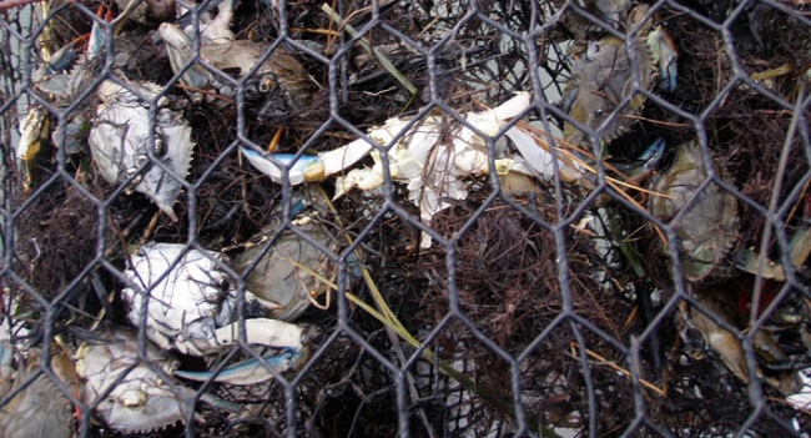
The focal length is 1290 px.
Operator: What distance separates the blue crab claw @ (308, 162) from the camera, in metres?
Robot: 0.603 metres
Operator: If you measured straight from the surface at (9, 177) to the blue crab claw @ (308, 162) with a ruler, what would you get, in metres?
Robot: 0.160 metres
Operator: The surface at (9, 177) — depth, in metres?
Robot: 0.648 metres
Operator: how far between the surface at (698, 252) and the surface at (18, 315)
Report lengths in metres.
Robot: 0.324 metres
Operator: Depth estimate for the surface at (505, 285), please. Report lengths in metres.
Robot: 0.578 metres
